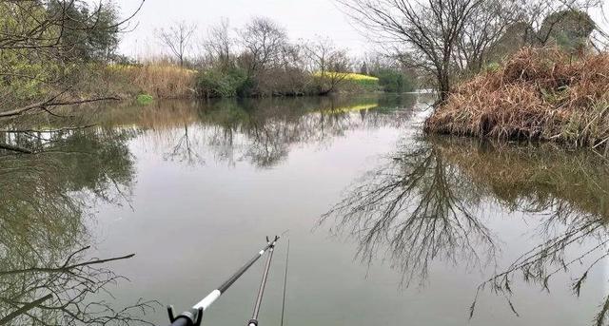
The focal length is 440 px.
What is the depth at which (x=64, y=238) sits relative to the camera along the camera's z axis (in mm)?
3715

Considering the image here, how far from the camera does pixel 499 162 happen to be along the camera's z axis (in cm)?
646

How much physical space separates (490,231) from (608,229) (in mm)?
919

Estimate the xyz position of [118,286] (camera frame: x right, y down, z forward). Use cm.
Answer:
(-118, 79, 282)

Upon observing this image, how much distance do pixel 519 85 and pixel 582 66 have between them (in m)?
1.12

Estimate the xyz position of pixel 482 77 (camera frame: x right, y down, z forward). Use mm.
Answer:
(3941, -1892, 9789)

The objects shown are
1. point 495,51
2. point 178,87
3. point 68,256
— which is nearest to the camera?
point 68,256

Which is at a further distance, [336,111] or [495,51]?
[336,111]

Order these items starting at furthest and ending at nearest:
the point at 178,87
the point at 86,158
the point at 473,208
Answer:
the point at 178,87 > the point at 86,158 > the point at 473,208

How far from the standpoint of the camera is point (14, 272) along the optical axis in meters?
3.00

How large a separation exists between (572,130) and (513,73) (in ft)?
7.57

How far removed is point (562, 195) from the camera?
461cm

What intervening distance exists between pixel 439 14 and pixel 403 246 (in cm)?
879

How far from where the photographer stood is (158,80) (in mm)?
27281

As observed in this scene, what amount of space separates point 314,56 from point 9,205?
34.1m

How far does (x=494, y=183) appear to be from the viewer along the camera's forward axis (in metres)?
5.22

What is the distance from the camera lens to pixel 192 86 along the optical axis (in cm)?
2969

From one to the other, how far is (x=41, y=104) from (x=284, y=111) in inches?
536

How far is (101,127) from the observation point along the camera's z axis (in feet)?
40.1

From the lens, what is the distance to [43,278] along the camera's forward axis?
2926mm

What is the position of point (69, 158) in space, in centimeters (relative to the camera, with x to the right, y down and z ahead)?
(-386, -8, 729)

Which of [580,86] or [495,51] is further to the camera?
[495,51]

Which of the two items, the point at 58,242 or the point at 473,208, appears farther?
the point at 473,208
